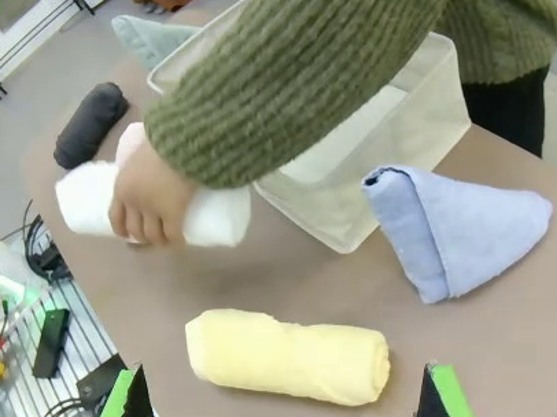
**What width must the gripper clear to close on the yellow roll? Use centimetres. Roughly is fine.**
8

**What's the distance between the yellow roll at pixel (238, 349) and the blue cone towel at pixel (454, 232)? Use centimetres. Roughly is fine.**
26

**How far is the blue cone towel at pixel (454, 232) from where the picture was taken? Use centimetres. Roughly is fine.**
48

